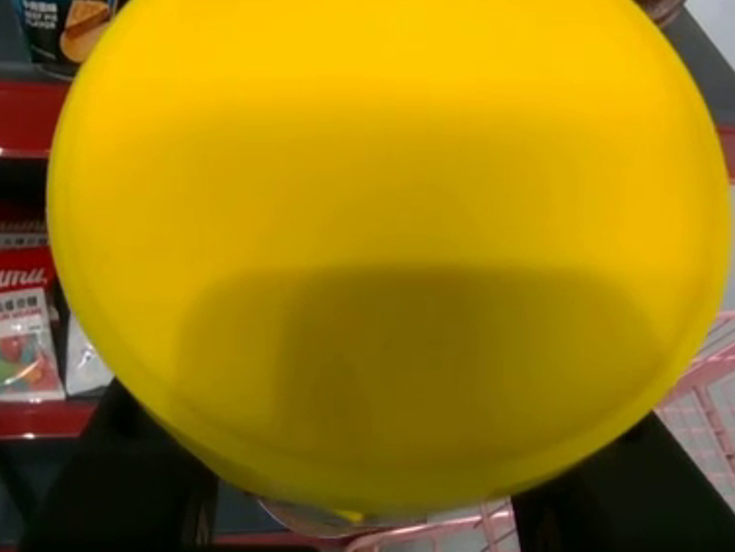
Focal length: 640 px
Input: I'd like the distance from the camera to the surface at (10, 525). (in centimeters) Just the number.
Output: 89.7
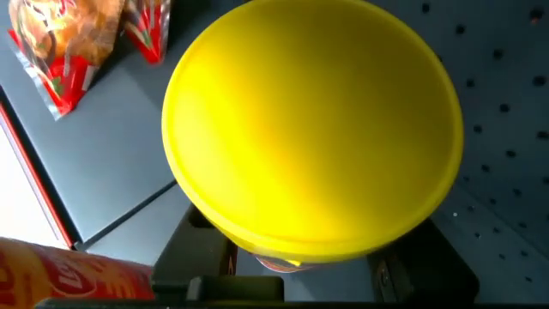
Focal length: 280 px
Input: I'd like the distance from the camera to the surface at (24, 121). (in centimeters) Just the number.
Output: 33.0
